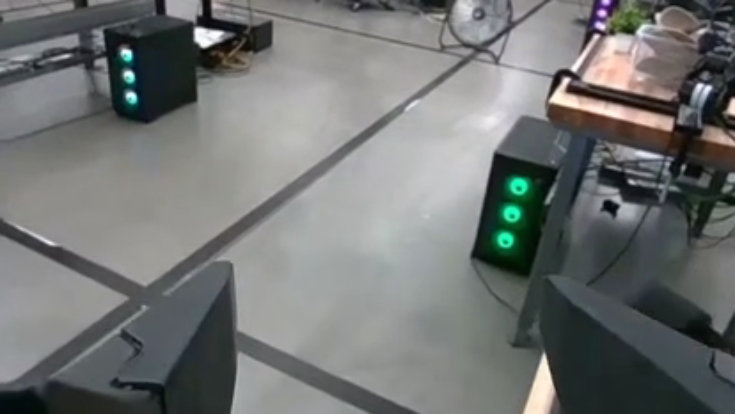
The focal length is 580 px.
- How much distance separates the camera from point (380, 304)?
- 2.058 m
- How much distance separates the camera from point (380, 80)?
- 4.092 m
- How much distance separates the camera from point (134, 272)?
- 2.081 m
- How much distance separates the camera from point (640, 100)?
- 1.564 m
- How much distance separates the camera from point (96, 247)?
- 2.184 m
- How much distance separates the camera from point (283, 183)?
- 2.728 m
